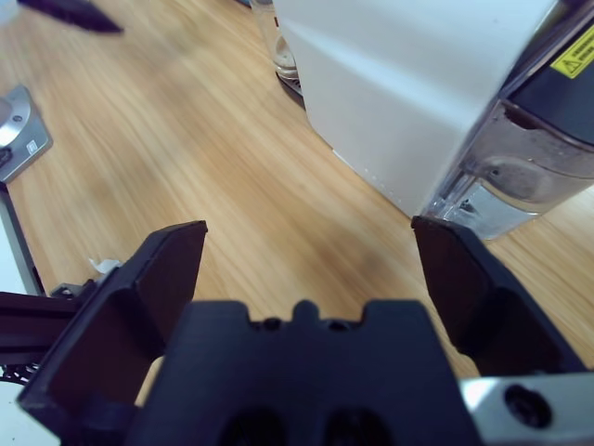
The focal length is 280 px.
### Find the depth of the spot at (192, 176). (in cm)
34.6

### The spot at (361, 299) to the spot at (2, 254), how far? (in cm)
48.0

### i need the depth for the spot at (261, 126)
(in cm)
35.2

